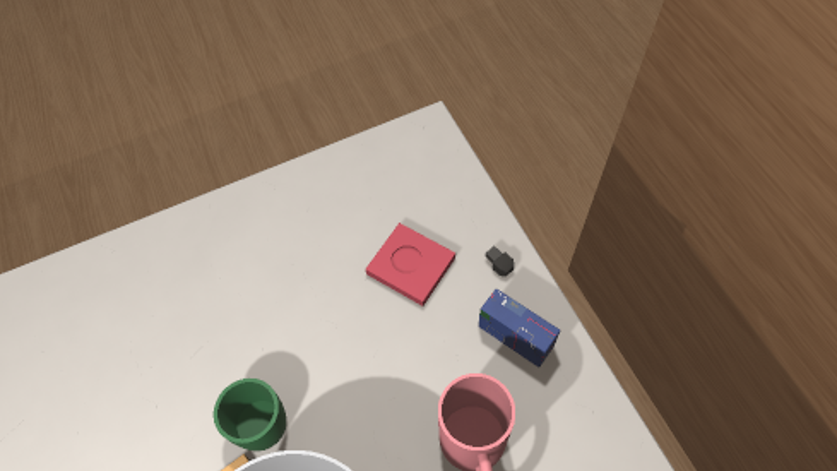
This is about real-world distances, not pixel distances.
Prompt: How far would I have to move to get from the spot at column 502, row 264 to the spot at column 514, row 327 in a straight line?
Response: about 0.092m

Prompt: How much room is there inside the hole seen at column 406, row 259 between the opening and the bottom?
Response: about 0.004m

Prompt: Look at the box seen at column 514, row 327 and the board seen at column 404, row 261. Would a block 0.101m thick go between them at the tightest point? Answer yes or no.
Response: no

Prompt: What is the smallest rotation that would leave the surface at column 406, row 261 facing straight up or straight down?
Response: about 1 deg

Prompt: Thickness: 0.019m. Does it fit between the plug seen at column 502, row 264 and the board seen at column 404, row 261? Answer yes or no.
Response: yes

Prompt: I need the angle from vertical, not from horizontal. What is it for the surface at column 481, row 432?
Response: about 90 deg

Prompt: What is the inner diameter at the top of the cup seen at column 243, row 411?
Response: about 0.053m

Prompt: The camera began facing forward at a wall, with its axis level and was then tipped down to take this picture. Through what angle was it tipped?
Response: about 61 deg

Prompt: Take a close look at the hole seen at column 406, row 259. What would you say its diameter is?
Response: about 0.034m

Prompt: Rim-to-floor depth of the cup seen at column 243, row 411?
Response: about 0.054m

